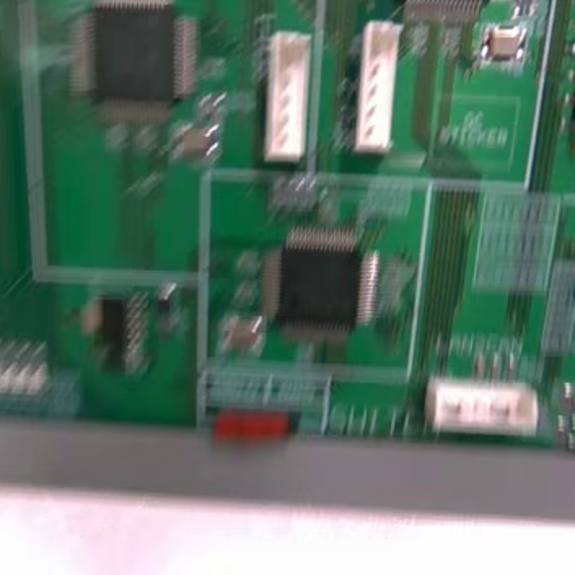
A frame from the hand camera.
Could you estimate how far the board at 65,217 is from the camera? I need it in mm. About 78 mm.
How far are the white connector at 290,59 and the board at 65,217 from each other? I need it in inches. About 1.3 in.
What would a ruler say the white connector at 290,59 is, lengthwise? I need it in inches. About 0.5 in.
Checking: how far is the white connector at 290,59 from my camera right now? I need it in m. About 0.069 m.
